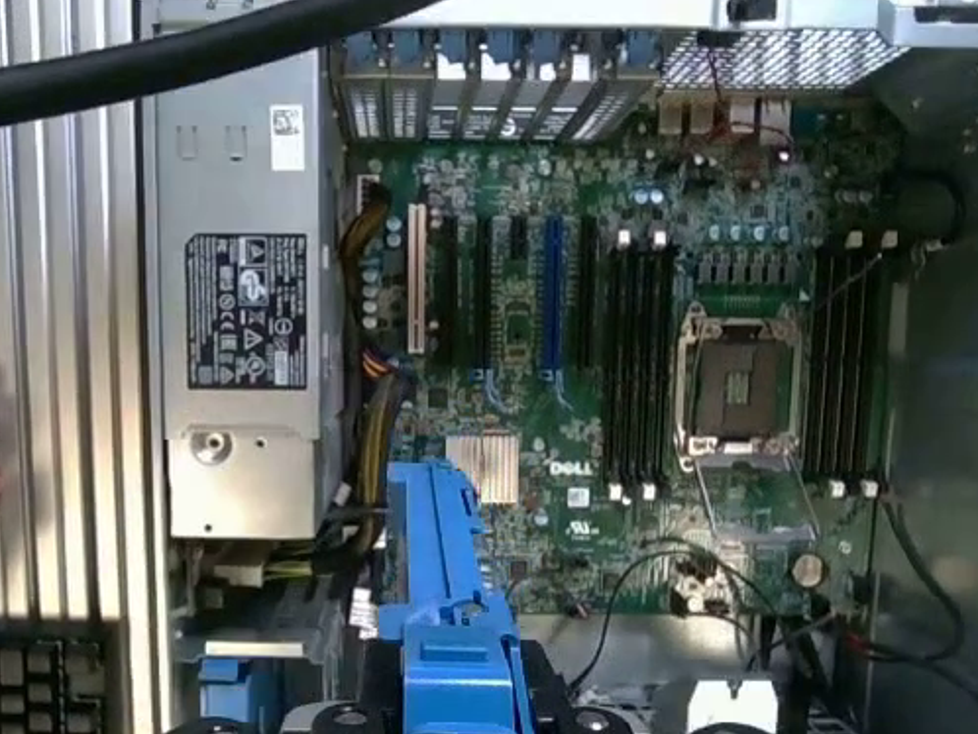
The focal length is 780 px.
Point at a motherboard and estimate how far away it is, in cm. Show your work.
Pixel: (637, 322)
Edges: (387, 360), (882, 355)
Size in pixels = sqrt((882 - 387)^2 + (360 - 355)^2) = 495 px
Actual size: about 30.3 cm
Depth = focal length * actual size / size in pixels = 780 * 30.3 / 495 = 47.7 cm
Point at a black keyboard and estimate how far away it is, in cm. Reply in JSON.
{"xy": [12, 709], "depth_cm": 48.5}
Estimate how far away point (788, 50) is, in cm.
33.3
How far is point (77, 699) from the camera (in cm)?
49.3
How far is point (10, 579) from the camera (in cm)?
51.2
